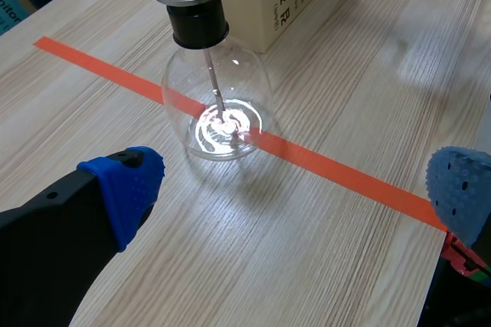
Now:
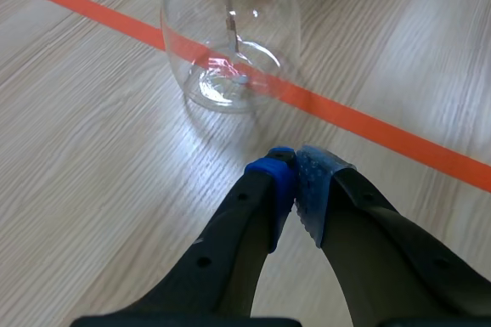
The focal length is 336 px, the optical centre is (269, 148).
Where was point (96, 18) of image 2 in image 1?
[117, 80]
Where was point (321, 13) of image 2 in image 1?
[298, 70]
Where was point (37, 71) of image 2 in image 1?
[72, 127]
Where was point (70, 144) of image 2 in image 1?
hidden
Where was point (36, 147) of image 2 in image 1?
hidden
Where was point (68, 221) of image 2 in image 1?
hidden
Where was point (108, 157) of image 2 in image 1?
hidden
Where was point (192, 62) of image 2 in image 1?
[186, 126]
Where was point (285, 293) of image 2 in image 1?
[256, 304]
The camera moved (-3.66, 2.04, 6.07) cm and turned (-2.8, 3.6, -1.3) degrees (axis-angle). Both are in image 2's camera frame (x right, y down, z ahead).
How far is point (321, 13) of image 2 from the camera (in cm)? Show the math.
Match in image 1: (298, 70)
Lens distortion: small
Corrected for the turn = (298, 70) rotated by (2.8, -3.6, 1.3) degrees = (279, 53)
Disparity in x = 279 - 321 = -42 px
Pixels from centre = 279 - 269 = 10 px
Depth = (focal length · move right - pixels from centre · move ahead) / disparity = (336 · (-3.66) - 10 · 6.07) / (-42) = (-1229.76 - 60.7) / (-42) = -1290.46 / (-42) = 30.7 cm
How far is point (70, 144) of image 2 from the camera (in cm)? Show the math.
Match in image 1: hidden, so can't triangulate
Depth ≈ 23.9 cm
